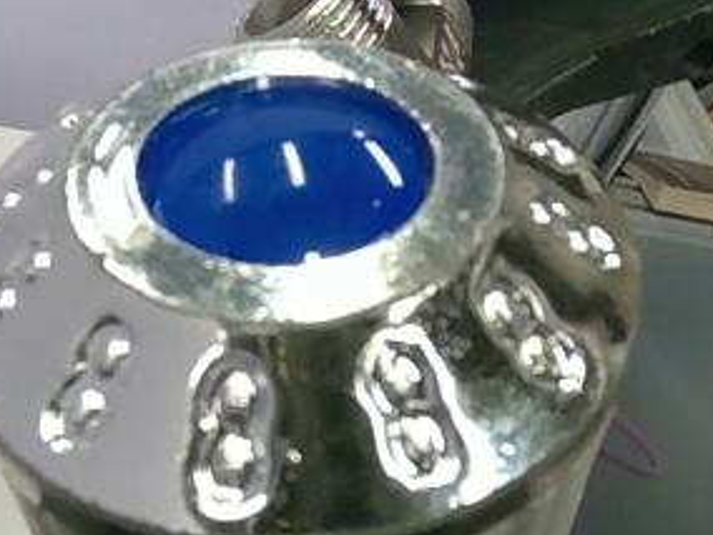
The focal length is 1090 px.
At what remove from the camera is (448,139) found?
0.073 metres

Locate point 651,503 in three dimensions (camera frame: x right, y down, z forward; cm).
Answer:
(20.9, 16.7, 75.9)

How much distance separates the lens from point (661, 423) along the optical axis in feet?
2.712

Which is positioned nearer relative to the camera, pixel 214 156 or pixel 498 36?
pixel 214 156

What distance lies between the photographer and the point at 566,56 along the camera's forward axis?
0.197 metres

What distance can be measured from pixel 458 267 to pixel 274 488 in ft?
0.057

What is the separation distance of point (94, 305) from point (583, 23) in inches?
6.11

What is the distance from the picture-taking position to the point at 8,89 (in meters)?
0.871

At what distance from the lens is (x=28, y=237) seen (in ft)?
0.232

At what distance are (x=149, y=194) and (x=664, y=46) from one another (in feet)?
0.522

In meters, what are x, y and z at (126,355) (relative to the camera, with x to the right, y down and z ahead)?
(-0.014, 0.005, 0.064)

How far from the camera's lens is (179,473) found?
0.061 m

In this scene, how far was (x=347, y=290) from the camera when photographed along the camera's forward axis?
65mm

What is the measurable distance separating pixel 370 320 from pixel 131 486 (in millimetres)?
17

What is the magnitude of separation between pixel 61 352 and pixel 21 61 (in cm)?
84.4

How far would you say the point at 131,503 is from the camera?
2.39 inches

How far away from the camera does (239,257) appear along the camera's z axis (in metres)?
0.068

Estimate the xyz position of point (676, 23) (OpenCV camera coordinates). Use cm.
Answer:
(6.0, -4.5, 20.7)

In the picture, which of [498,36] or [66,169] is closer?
[66,169]
